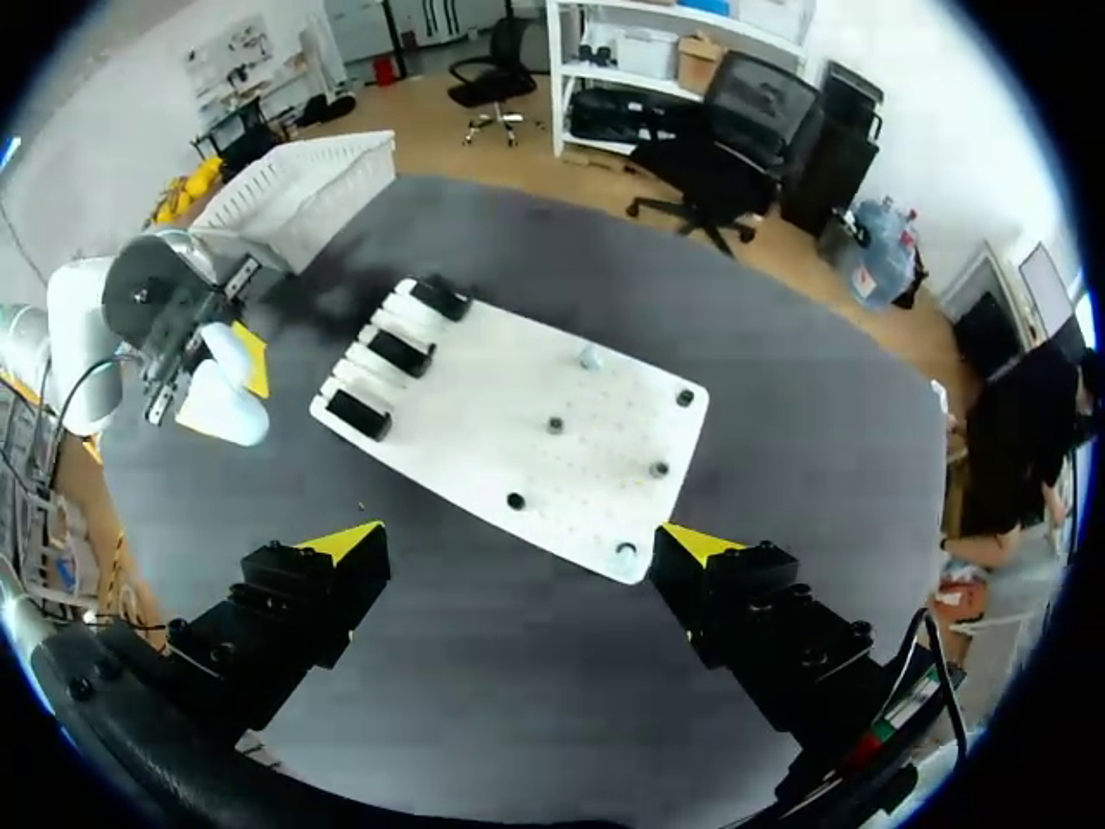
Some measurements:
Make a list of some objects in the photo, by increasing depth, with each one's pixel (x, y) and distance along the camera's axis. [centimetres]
- white board: [577, 449]; 25.3 cm
- white plastic basket: [294, 199]; 46.1 cm
- black bag: [631, 116]; 135.7 cm

